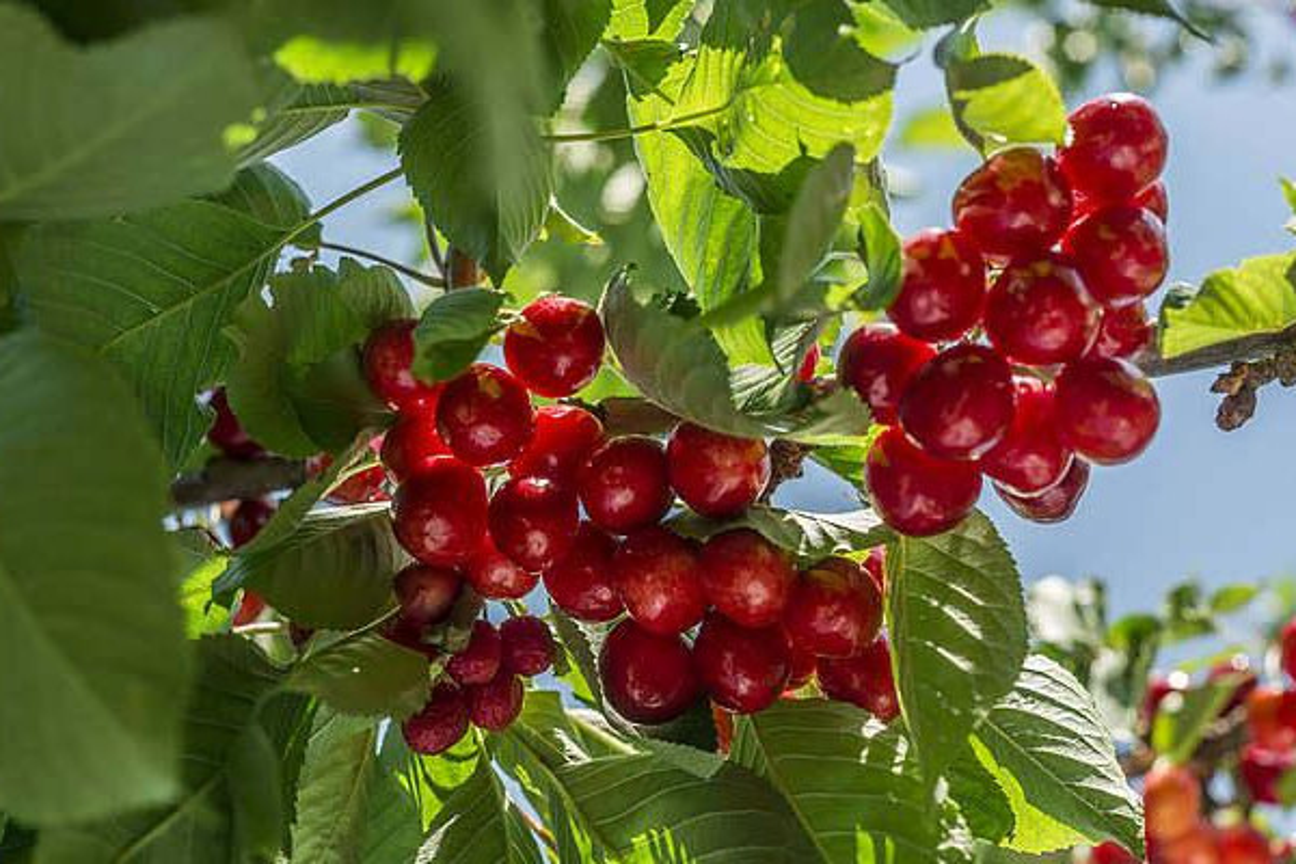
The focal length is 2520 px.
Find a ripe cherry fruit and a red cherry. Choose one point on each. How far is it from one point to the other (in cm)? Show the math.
Ripe cherry fruit: pixel (919, 487), depth ≈ 51.0 cm
Red cherry: pixel (1014, 204), depth ≈ 49.8 cm
Offset in the image plane ≈ 5.9 cm
Depth offset = 51.0 − 49.8 = 1.2 cm
Straight-line distance = √(offset in the image plane² + depth offset²) = √(5.9² + 1.2²) = 6.0 cm
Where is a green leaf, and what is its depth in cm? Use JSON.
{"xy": [707, 374], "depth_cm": 48.3}
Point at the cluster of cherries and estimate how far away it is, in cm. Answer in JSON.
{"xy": [603, 538], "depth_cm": 54.8}
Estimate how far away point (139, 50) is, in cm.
37.6
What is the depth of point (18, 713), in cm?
37.4
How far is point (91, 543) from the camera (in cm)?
38.0
